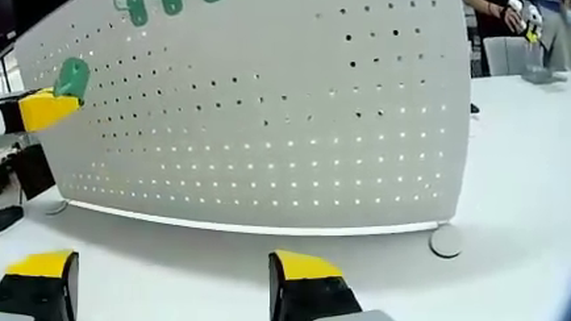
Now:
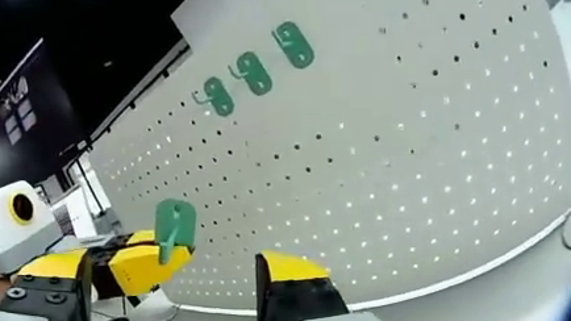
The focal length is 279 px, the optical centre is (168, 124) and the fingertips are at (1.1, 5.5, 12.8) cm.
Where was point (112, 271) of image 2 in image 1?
[20, 107]
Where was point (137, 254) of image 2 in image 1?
[40, 97]
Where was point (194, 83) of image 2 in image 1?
out of view
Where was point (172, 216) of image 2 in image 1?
[71, 72]
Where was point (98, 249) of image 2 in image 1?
[13, 96]
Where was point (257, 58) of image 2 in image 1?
out of view
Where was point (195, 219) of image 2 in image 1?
[88, 78]
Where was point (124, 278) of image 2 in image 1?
[27, 112]
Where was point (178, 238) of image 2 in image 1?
[72, 89]
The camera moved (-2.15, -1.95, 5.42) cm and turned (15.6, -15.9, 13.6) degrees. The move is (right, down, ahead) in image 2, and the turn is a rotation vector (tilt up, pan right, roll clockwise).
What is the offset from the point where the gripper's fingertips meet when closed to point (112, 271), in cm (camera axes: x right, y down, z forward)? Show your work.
In image 1: (20, 107)
Lens distortion: too large to triangulate
Depth ≈ 15.0 cm
Right of the camera ≈ -3.4 cm
Down from the camera ≈ 9.0 cm
Offset = (right, down, depth) - fingertips = (-3.4, 9.0, 15.0) - (1.1, 5.5, 12.8) = (-4.5, 3.5, 2.2) cm
Between the fingers? no
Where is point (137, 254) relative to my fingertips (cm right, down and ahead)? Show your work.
In image 1: (40, 97)
Lens distortion: too large to triangulate
Depth ≈ 15.5 cm
Right of the camera ≈ -1.9 cm
Down from the camera ≈ 7.9 cm
Offset = (right, down, depth) - fingertips = (-1.9, 7.9, 15.5) - (1.1, 5.5, 12.8) = (-3.0, 2.4, 2.7) cm
Between the fingers? no
